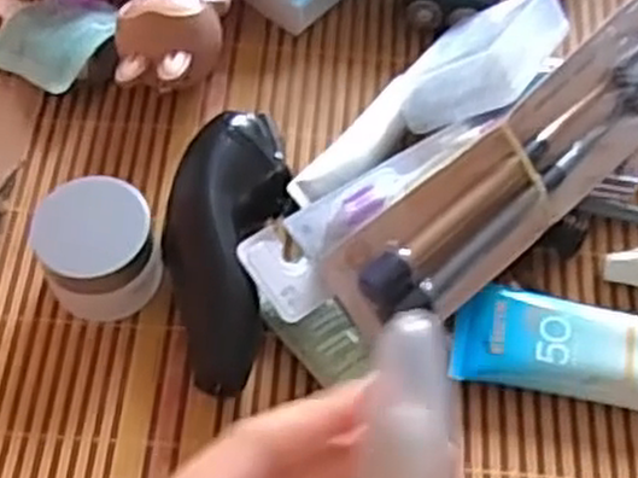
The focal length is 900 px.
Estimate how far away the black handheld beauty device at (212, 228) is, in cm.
42.3
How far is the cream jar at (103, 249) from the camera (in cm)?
42.5
